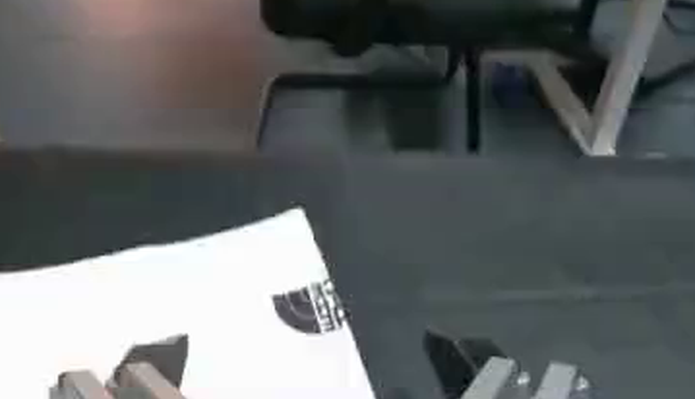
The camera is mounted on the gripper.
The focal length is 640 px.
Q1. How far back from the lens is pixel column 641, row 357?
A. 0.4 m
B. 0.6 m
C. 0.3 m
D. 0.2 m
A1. C. 0.3 m

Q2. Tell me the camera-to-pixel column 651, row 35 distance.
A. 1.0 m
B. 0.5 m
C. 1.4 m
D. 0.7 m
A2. C. 1.4 m

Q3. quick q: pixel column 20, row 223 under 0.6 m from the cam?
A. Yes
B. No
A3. A. Yes

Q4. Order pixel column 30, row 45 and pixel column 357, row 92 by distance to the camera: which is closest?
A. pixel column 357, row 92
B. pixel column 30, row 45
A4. A. pixel column 357, row 92

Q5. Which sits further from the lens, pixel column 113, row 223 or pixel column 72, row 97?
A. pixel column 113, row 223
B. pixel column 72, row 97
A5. B. pixel column 72, row 97

